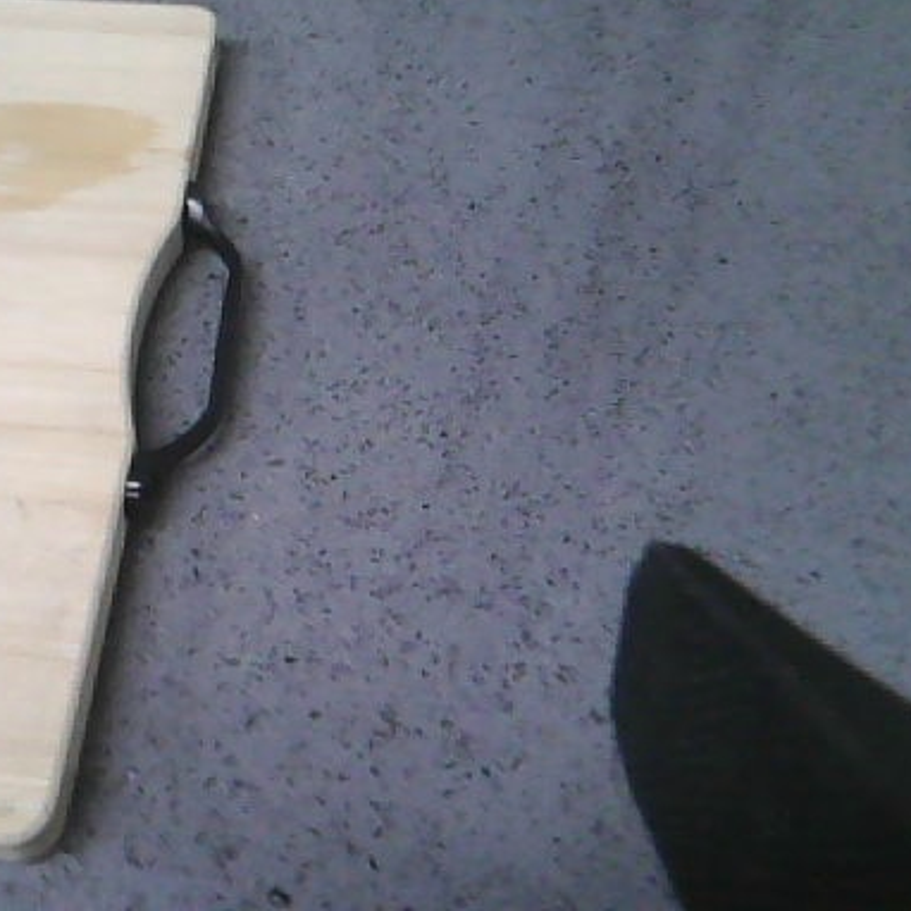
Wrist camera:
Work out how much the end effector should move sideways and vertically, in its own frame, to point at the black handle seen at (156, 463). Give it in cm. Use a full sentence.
To center the black handle seen at (156, 463) on the tool axis, the gripper moves 3.1 centimeters to the left and 7.2 centimeters down.

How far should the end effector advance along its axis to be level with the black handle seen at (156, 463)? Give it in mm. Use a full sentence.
The fingertips would draw even with the black handle seen at (156, 463) after a forward move of 171 millimeters.

